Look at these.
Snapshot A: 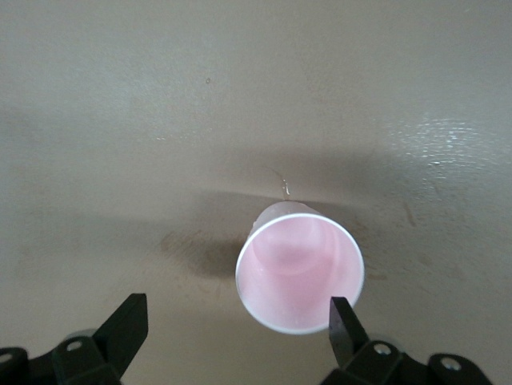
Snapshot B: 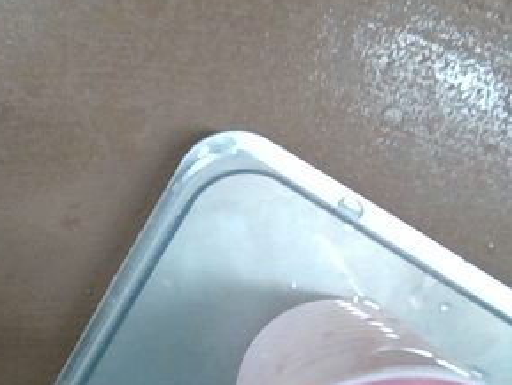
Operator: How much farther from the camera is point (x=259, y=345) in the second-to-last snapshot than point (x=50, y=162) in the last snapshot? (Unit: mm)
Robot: 52
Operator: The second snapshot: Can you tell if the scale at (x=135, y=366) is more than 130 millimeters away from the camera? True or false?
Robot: True
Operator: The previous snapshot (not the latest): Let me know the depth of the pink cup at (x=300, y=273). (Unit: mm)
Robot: 258
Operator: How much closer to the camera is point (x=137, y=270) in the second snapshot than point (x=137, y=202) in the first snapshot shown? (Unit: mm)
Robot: 54
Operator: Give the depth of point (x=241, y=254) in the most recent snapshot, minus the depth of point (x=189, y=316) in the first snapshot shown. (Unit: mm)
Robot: -74
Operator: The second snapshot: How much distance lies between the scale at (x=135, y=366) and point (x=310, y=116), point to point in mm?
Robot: 103
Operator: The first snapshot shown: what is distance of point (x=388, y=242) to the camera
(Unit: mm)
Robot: 269
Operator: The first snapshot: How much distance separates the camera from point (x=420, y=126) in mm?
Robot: 250
